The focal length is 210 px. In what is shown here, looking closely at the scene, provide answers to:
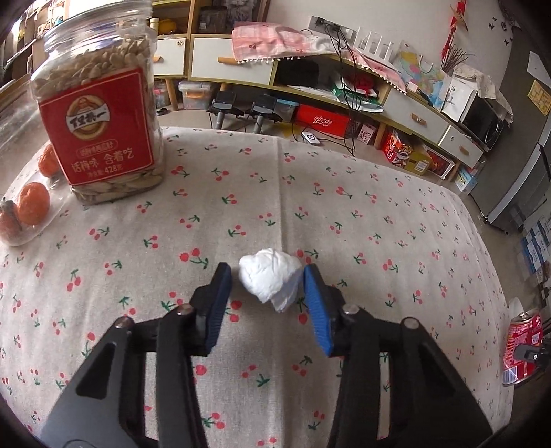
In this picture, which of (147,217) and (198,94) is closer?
(147,217)

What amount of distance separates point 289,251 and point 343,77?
1055 millimetres

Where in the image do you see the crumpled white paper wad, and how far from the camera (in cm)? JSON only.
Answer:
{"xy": [270, 278], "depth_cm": 10.6}

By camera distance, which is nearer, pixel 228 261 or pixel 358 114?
pixel 228 261

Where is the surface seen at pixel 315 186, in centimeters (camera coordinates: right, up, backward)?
(4.7, 2.9, -19.5)

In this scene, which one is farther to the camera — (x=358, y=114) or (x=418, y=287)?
(x=358, y=114)

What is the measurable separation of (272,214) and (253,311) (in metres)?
0.074

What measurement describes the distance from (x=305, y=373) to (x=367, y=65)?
1.037m

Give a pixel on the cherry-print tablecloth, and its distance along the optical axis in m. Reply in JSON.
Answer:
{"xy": [378, 214], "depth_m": 0.191}

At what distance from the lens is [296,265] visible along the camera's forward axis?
113mm

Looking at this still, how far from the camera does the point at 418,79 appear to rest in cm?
79.8

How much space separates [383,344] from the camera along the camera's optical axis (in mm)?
56

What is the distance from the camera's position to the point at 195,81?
0.799 meters

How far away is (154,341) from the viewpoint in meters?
0.061

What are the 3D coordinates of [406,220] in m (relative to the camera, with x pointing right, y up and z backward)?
(0.152, -0.004, -0.195)

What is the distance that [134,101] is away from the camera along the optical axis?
0.097m

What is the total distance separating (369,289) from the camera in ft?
0.450

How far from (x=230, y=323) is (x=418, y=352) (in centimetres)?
9.3

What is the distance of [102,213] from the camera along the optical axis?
0.130m
